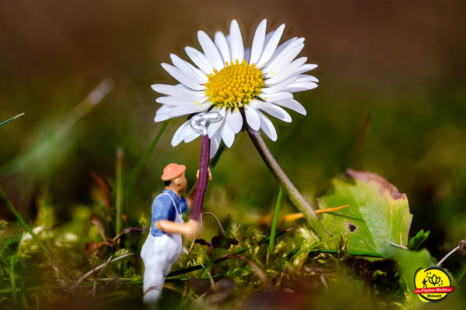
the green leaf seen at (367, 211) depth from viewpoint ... 9.6 centimetres
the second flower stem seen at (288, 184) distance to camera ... 8.9 centimetres
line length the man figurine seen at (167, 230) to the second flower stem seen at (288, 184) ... 2.1 centimetres
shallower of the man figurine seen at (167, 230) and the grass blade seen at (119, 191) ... the man figurine
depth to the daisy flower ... 8.7 centimetres
